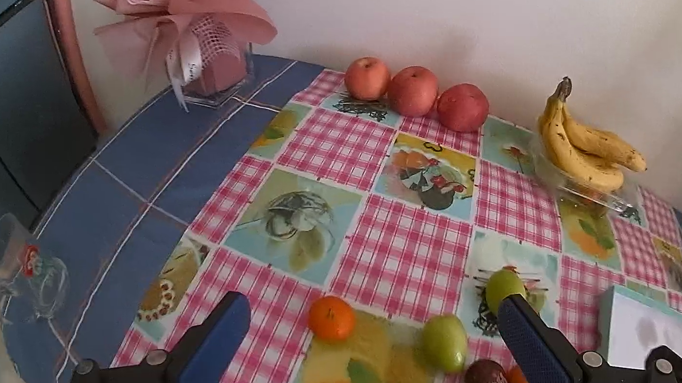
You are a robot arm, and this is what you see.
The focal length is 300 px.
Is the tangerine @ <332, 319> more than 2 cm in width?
Yep.

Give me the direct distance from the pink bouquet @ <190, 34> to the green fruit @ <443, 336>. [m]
0.443 m or so.

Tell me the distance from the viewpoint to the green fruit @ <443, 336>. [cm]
It's 21.7 cm away.

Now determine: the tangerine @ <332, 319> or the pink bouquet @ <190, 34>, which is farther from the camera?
The farther one is the pink bouquet.

